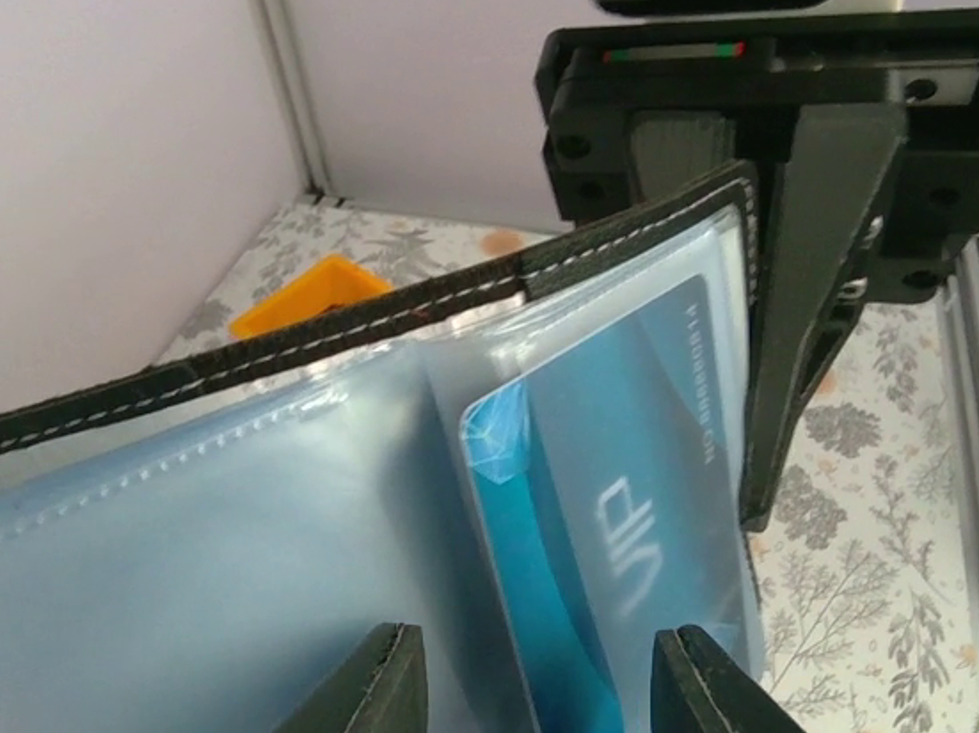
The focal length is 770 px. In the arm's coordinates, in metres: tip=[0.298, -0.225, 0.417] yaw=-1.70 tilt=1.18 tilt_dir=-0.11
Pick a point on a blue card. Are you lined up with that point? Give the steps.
Blue card: at (592, 441)
Spot straight below the gripper: (543, 691)
Offset right in the image ≈ 0.008 m
Offset up in the image ≈ 0.026 m
Image right, in the arm's axes = (cos(yaw), sin(yaw)) = (cos(-1.70), sin(-1.70)) = (-0.129, -0.992)
Image up, in the arm's axes = (-sin(yaw), cos(yaw)) = (0.992, -0.129)
Move = offset right × image right + offset up × image up = 0.008 × (-0.129, -0.992) + 0.026 × (0.992, -0.129) = (0.025, -0.011) m
Goal = tip + move = (0.298, -0.225) + (0.025, -0.011) = (0.323, -0.236) m
Distance to move = √(0.025² + (-0.011)²) = 0.027 m
Lined up (within 0.02 m)? 0.027 ≥ 0.02, so no
